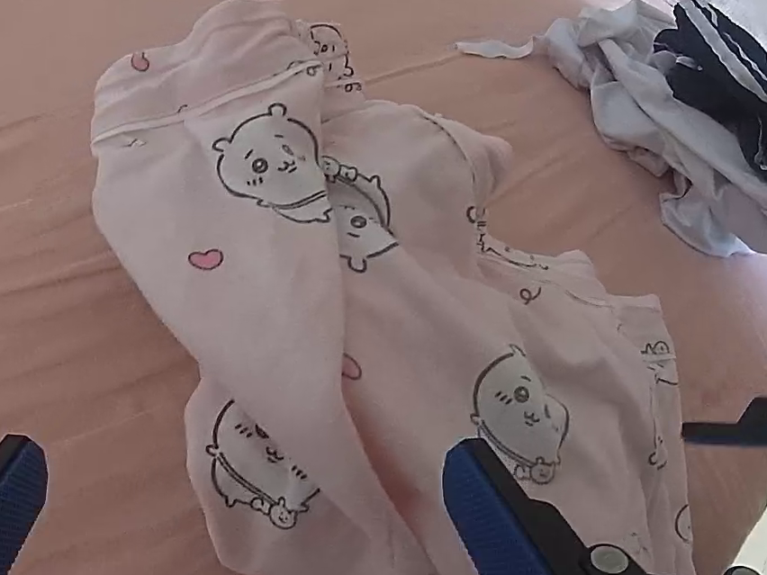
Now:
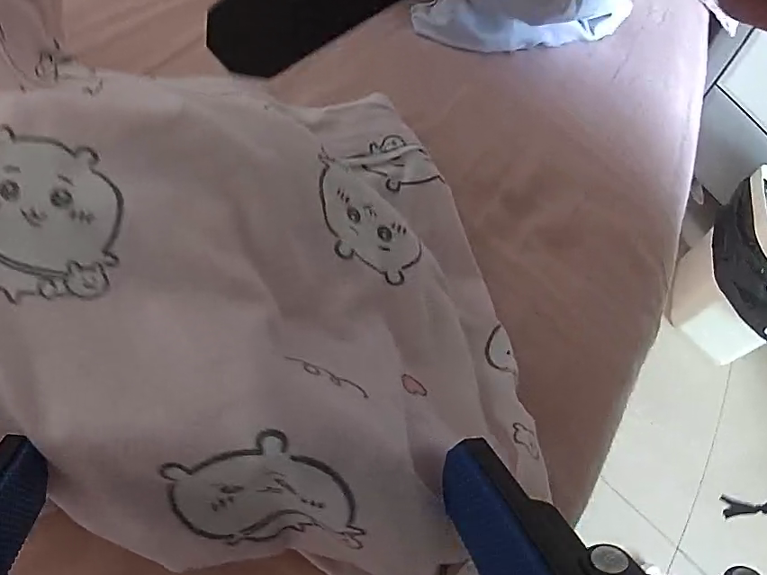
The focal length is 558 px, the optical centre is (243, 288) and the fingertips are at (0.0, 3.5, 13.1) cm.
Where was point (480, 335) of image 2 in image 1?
[676, 510]
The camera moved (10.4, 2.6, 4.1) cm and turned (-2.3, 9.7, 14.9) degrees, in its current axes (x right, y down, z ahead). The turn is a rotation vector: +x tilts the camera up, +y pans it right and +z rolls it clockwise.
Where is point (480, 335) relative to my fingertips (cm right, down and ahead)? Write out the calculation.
In image 1: (676, 510)
Lens distortion: too large to triangulate
Estimated depth: about 17.4 cm
Right of the camera: about 7.9 cm
Down from the camera: about 1.6 cm
From the fingertips = (right, down, depth) - fingertips = (7.9, 1.6, 17.4) - (0.0, 3.5, 13.1) = (7.9, -1.9, 4.3) cm
Would the fingertips close on that exact spot? no
